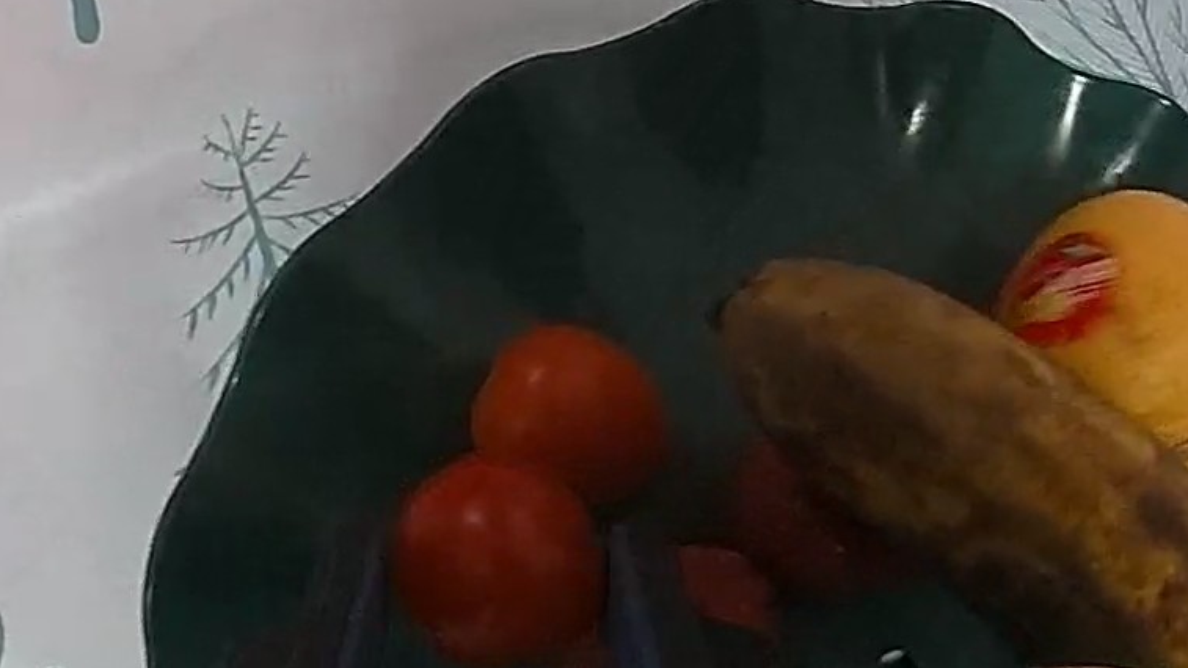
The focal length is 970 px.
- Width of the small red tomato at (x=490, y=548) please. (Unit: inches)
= 1.0
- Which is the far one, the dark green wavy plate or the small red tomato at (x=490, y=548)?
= dark green wavy plate
